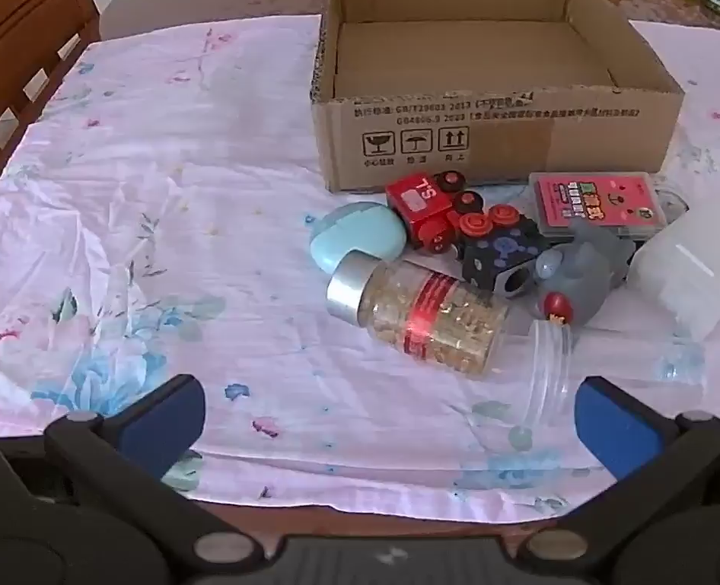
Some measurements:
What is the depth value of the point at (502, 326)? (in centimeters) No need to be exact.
28cm

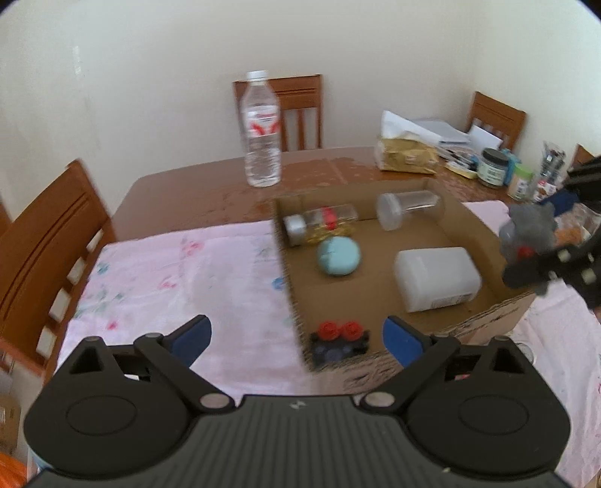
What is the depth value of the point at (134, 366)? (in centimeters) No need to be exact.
8cm

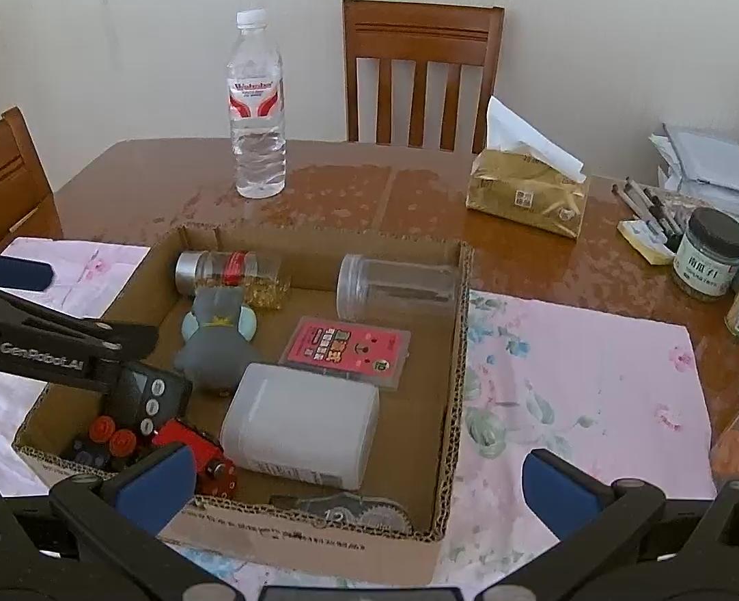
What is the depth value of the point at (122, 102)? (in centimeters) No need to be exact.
137cm

